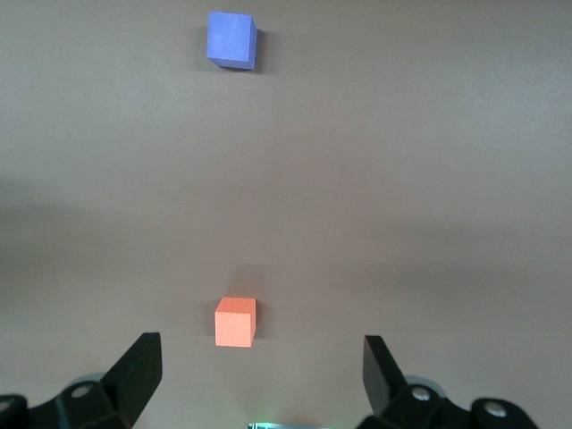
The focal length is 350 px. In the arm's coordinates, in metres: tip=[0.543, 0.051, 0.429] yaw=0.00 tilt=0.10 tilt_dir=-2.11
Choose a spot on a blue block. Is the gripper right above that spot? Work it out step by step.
Blue block: at (231, 36)
Where the gripper would land: (291, 201)
Error right in the image: about -0.081 m
Error up in the image: about 0.242 m
Image right, in the arm's axes = (cos(yaw), sin(yaw)) = (cos(0.00), sin(0.00)) = (1.000, 0.000)
Image up, in the arm's axes = (-sin(yaw), cos(yaw)) = (0.000, 1.000)
Move = error right * image right + error up * image up = -0.081 * (1.000, 0.000) + 0.242 * (0.000, 1.000) = (-0.081, 0.242) m
New position = tip + move = (0.543, 0.051) + (-0.081, 0.242) = (0.462, 0.293) m
Distance to move = sqrt((-0.081)^2 + 0.242^2) = 0.255 m
Lined up (within 0.02 m)? 0.255 >= 0.02, so no
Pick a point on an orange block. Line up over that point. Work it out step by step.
Orange block: at (235, 315)
Where the gripper would land: (291, 201)
Error right in the image: about -0.093 m
Error up in the image: about -0.184 m
Image right, in the arm's axes = (cos(yaw), sin(yaw)) = (cos(0.00), sin(0.00)) = (1.000, 0.000)
Image up, in the arm's axes = (-sin(yaw), cos(yaw)) = (0.000, 1.000)
Move = error right * image right + error up * image up = -0.093 * (1.000, 0.000) + (-0.184) * (0.000, 1.000) = (-0.093, -0.184) m
New position = tip + move = (0.543, 0.051) + (-0.093, -0.184) = (0.450, -0.133) m
Distance to move = sqrt((-0.093)^2 + (-0.184)^2) = 0.206 m
Already lined up (within 0.02 m)? 0.206 >= 0.02, so no
